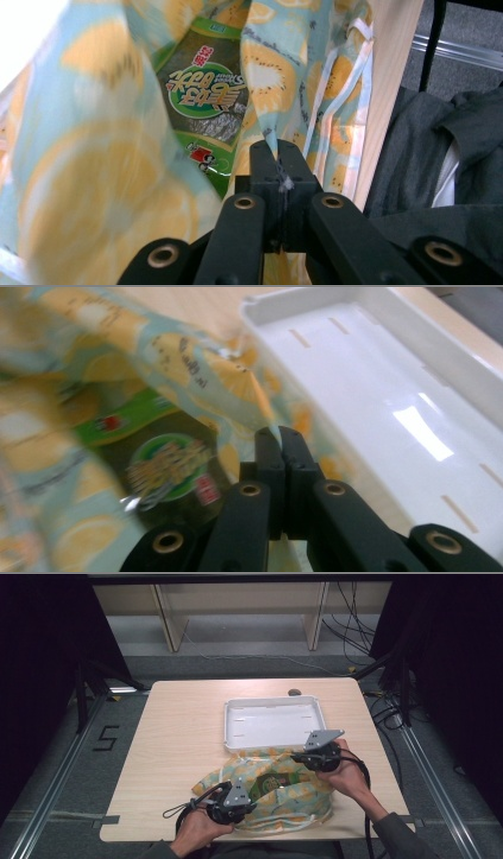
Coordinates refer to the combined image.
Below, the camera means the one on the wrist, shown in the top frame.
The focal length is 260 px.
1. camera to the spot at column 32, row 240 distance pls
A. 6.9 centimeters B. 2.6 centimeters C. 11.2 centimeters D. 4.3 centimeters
C. 11.2 centimeters
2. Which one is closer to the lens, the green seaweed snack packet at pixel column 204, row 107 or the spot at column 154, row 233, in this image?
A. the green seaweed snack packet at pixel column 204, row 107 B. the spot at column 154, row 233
B. the spot at column 154, row 233
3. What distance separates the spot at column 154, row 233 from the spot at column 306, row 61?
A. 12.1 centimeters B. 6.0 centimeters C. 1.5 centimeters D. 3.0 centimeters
A. 12.1 centimeters
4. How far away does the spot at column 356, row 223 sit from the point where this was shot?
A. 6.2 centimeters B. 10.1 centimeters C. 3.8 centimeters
A. 6.2 centimeters
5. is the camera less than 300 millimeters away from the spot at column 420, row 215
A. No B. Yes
B. Yes
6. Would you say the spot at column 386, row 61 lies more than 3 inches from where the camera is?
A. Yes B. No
A. Yes
